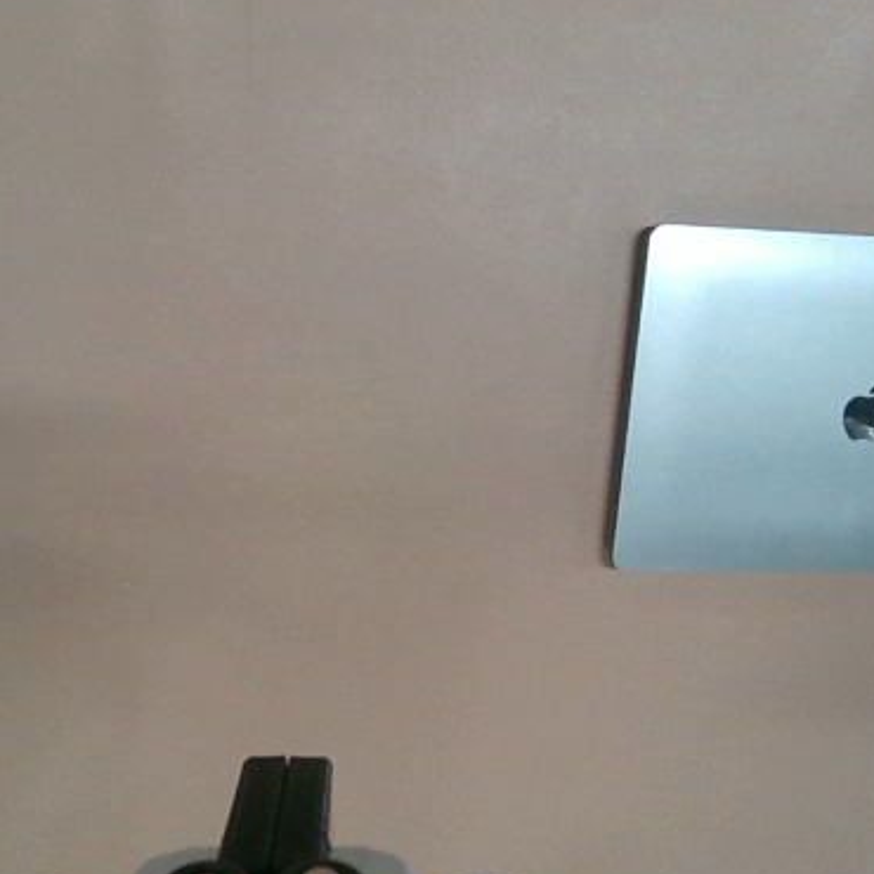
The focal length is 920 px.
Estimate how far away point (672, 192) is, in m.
0.53
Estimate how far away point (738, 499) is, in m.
0.57
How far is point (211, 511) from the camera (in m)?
0.54
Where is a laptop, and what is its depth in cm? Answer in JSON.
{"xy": [853, 405], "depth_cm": 56.6}
